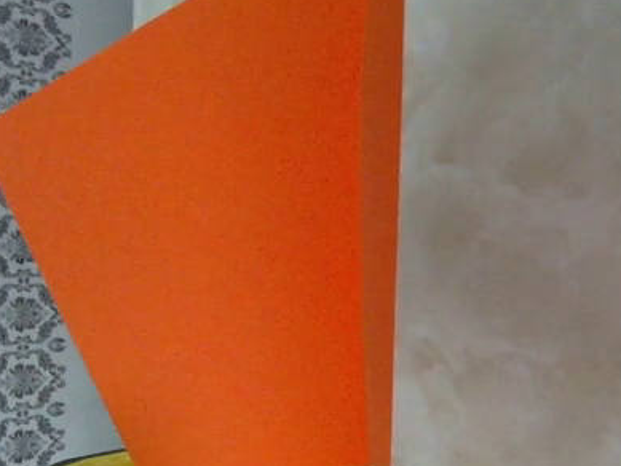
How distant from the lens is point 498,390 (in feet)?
0.697

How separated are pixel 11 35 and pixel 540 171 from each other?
19.94 inches

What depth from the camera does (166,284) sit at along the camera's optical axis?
0.342 ft

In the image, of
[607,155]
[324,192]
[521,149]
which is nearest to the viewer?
[324,192]

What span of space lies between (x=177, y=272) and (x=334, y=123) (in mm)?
35

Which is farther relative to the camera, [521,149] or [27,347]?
[27,347]

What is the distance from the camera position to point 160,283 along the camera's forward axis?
10.4 centimetres

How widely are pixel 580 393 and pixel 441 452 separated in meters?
0.069

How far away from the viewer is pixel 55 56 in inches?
22.75

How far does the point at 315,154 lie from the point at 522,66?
0.141 m

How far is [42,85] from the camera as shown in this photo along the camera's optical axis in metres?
0.573

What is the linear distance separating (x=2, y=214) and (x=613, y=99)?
519 millimetres

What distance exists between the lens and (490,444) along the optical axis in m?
0.215

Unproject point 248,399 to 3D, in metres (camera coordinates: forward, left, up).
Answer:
(0.106, 0.010, -0.028)

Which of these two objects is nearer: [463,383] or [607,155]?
[607,155]

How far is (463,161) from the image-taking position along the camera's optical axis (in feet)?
0.756

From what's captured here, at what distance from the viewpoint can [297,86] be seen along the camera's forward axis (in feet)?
0.309

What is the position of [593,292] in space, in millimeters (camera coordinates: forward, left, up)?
(184, -86, -18)

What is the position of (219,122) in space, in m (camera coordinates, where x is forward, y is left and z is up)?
(0.098, 0.014, 0.017)

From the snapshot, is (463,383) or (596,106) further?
(463,383)

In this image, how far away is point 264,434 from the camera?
0.107 meters

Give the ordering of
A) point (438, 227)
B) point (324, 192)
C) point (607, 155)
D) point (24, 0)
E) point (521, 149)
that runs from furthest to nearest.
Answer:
point (24, 0) → point (438, 227) → point (521, 149) → point (607, 155) → point (324, 192)

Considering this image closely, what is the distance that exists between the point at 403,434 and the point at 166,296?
0.177 metres
